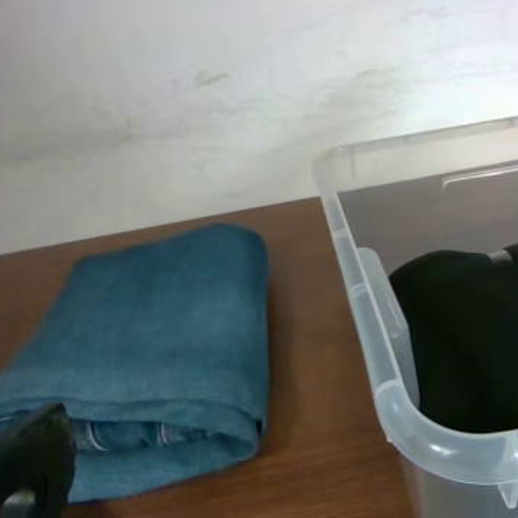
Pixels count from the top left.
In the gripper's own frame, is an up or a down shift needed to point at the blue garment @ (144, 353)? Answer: down
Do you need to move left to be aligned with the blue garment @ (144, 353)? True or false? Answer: true
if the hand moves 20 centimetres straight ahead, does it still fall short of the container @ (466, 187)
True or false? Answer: true
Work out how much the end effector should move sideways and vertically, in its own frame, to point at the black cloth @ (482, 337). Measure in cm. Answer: right 9.6 centimetres, down 7.3 centimetres
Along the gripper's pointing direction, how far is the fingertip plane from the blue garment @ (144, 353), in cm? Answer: 18.6 centimetres
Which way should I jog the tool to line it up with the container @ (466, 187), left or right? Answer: right
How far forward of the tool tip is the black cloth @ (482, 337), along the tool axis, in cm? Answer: 13.4 centimetres
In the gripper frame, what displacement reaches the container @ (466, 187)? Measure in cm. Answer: right 12.9 centimetres, down 3.9 centimetres, forward 28.6 centimetres
